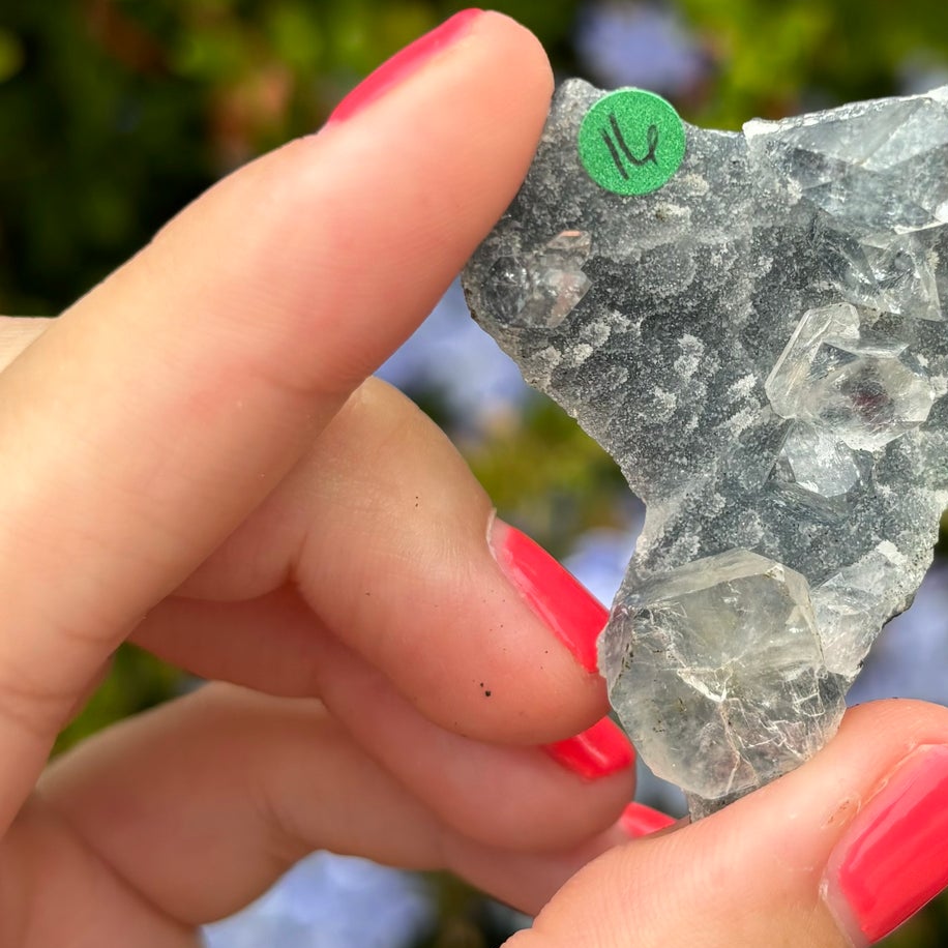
From where this photo was taken, how far away is the mineral specimen?
195 millimetres.
